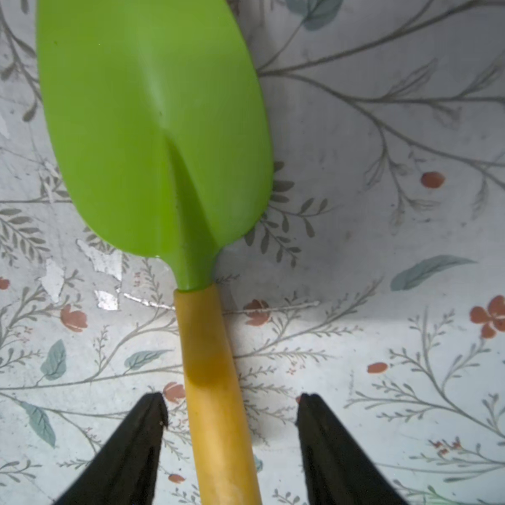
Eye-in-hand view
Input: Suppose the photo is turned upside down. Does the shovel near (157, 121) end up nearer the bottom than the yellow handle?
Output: yes
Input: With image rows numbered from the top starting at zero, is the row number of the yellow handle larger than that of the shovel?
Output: yes
